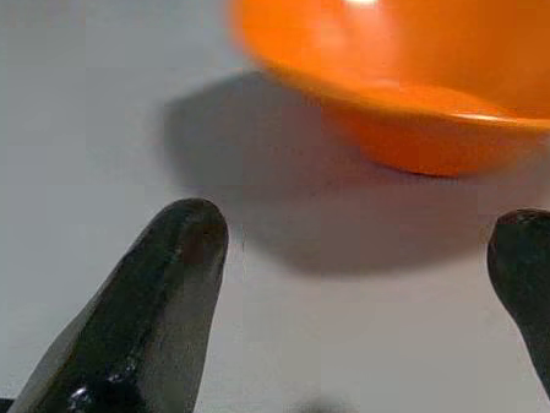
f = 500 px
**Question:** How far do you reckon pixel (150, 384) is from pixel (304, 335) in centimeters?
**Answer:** They're about 12.0 cm apart.

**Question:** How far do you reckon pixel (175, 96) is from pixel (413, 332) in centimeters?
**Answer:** They're about 22.1 cm apart.

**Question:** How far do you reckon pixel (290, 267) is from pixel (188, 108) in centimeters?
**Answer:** They're about 15.0 cm apart.

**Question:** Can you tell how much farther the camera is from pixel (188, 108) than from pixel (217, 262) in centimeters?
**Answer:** Depth difference is 21.6 cm.

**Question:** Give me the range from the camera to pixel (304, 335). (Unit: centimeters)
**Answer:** 17.7 cm.

